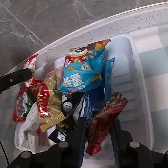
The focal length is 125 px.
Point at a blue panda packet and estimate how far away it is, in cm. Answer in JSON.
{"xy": [82, 69], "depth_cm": 14.6}
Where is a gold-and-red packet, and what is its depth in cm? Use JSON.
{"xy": [48, 102], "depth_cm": 16.4}
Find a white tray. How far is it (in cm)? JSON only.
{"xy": [140, 78], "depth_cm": 15.3}
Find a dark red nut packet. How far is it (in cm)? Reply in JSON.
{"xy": [103, 121], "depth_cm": 10.7}
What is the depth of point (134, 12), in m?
0.181
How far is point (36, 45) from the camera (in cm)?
25.9
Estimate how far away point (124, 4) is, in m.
0.177
